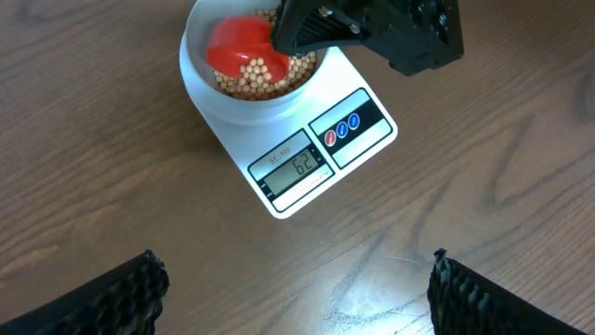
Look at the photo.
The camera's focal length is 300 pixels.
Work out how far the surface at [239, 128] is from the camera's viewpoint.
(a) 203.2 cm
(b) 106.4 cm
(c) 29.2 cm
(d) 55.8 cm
c
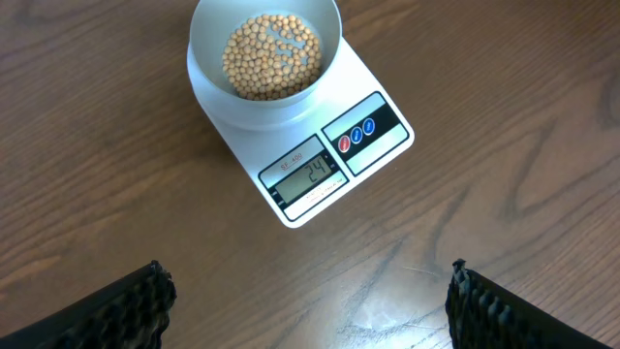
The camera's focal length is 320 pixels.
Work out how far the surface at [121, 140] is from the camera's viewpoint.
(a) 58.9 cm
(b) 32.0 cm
b
